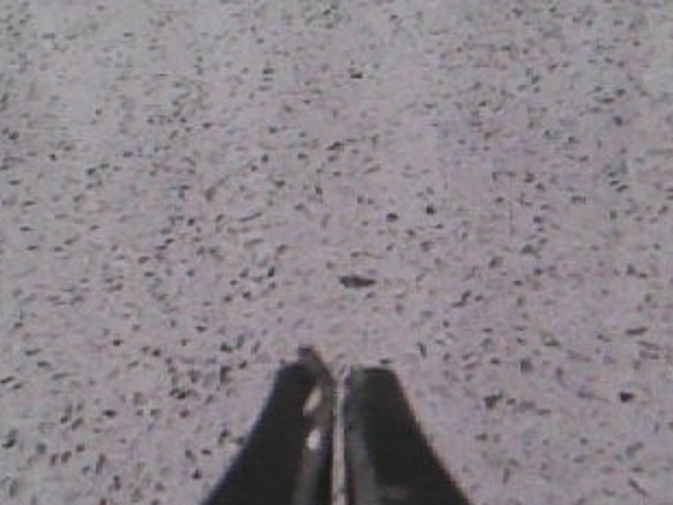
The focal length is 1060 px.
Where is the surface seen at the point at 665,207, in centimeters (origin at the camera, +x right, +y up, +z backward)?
(6.2, 0.8, -20.1)

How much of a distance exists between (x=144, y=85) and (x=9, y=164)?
1.45 inches

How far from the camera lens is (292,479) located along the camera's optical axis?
89 mm

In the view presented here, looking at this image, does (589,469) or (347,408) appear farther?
(589,469)

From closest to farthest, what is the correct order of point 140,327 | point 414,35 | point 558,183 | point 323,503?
point 323,503, point 140,327, point 558,183, point 414,35

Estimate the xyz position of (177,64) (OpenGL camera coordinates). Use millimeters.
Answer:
(-37, 44, -248)

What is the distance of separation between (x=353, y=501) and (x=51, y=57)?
0.630 feet

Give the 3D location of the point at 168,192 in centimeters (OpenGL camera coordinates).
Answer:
(-3.4, 1.2, -21.4)

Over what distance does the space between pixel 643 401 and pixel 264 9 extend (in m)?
0.14

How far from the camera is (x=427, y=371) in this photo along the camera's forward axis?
17.6cm

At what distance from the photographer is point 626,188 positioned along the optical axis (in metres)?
0.21

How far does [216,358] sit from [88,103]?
85mm

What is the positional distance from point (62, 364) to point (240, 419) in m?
0.03

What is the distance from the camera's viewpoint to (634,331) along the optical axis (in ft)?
0.59

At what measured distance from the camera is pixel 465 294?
0.616ft

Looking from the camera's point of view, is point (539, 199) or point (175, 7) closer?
point (539, 199)

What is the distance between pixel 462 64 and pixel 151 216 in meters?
0.08

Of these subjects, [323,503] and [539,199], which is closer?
[323,503]

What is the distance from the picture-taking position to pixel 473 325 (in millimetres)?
183

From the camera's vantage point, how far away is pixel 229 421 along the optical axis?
0.561 ft

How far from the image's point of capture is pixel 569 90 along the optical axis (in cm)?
23.1

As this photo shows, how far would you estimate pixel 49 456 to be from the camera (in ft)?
0.55

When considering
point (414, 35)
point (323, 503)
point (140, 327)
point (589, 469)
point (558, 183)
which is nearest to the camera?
point (323, 503)
